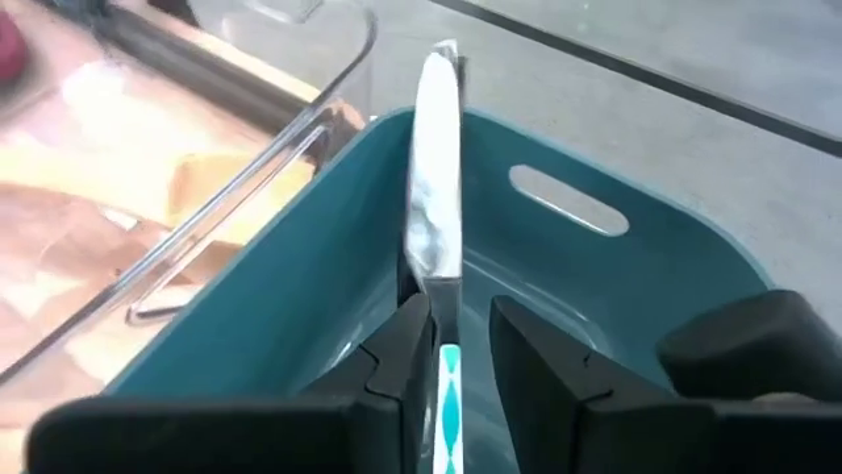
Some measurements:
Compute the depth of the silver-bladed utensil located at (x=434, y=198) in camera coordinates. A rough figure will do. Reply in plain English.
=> The depth is 15 cm.
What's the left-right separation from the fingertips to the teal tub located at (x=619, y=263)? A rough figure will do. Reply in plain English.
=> Close to 7 cm right.
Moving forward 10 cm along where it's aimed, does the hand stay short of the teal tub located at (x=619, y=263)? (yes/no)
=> No
